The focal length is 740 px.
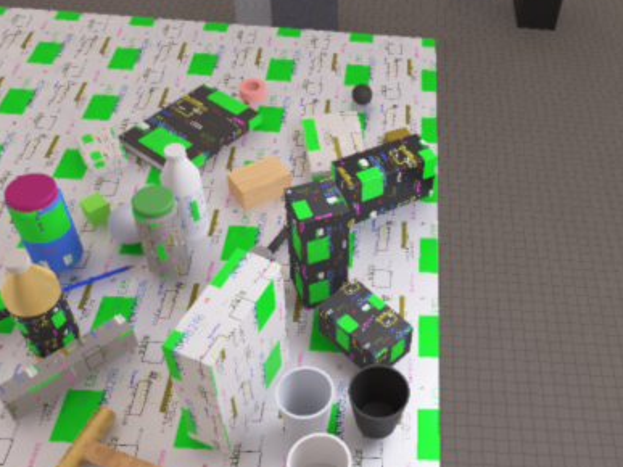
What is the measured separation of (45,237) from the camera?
1153 millimetres

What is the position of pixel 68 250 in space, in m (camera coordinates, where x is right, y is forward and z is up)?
(-0.369, 1.195, -0.026)

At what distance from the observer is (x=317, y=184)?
1.056 m

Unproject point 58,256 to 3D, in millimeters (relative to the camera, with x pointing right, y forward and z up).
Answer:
(-382, 1190, -35)

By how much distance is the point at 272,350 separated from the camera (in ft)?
3.329

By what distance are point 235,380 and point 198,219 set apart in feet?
1.229

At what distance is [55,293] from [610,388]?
144.5 centimetres

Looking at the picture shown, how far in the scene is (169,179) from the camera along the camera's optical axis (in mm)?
1163

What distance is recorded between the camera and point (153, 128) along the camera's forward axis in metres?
1.419

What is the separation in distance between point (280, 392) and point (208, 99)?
713 mm

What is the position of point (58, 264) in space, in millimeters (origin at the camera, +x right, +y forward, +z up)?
(-385, 1201, -48)

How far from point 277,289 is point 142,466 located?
28.1cm

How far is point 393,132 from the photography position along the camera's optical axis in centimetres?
138.0

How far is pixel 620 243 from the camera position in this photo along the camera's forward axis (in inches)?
86.95

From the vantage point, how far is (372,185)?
122.4 cm

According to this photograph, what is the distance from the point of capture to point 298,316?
1.149 m
